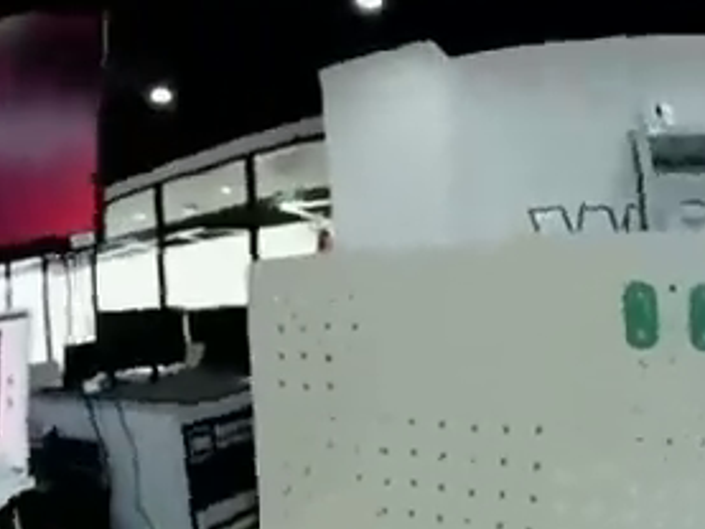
[request] the depth at the white pegboard mounting plate near x=601, y=479 in cm? Number only.
[reply] 34.1
[request] the depth at point x=245, y=527 in cm? Number only.
[reply] 234.4
[request] the depth at point x=151, y=204 in cm? Number only.
[reply] 470.8
